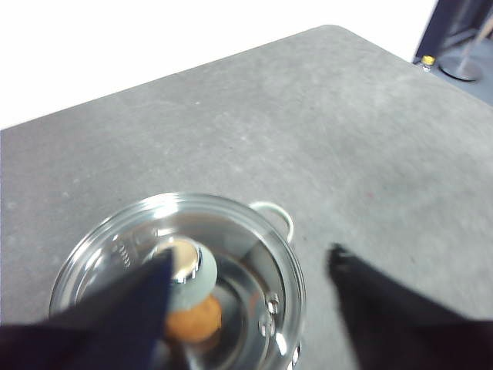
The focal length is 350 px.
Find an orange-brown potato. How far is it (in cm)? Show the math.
Position in the image: (192, 325)
Edges: (168, 335), (221, 310)
Apparent size = √((221 - 168)² + (335 - 310)²) = 59 px
True size ≈ 6.0 cm
Distance = focal length × true size / apparent size = 350 × 6.0 / 59 = 35.6 cm
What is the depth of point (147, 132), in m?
0.696
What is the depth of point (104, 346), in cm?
8.0
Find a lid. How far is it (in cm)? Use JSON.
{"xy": [232, 257], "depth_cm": 42.5}
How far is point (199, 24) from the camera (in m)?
0.788
